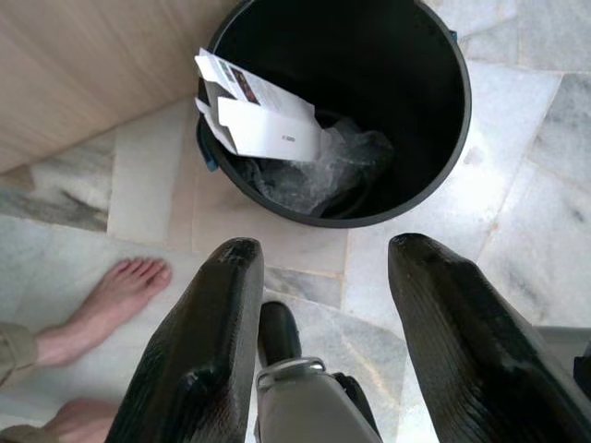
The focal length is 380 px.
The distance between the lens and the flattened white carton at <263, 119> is 42.8 cm.
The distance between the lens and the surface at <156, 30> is 45.1 cm.
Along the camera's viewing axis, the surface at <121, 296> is 60.8 cm out.
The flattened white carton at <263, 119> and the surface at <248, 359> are 38.2 cm apart.
